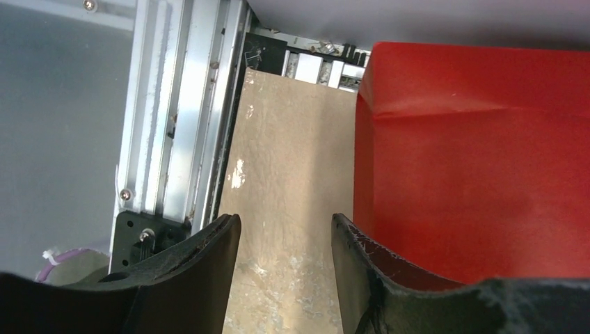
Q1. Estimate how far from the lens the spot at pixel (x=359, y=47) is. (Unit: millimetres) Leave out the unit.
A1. 273

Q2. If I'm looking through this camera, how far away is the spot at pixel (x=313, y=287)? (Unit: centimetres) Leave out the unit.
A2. 27.1

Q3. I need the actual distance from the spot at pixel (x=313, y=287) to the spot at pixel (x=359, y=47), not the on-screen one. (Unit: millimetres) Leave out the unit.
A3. 222

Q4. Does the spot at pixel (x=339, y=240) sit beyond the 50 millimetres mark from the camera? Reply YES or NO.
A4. YES

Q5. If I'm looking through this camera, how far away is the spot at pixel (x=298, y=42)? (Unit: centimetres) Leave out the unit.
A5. 26.0

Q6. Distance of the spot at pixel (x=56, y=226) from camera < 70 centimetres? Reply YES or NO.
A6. YES

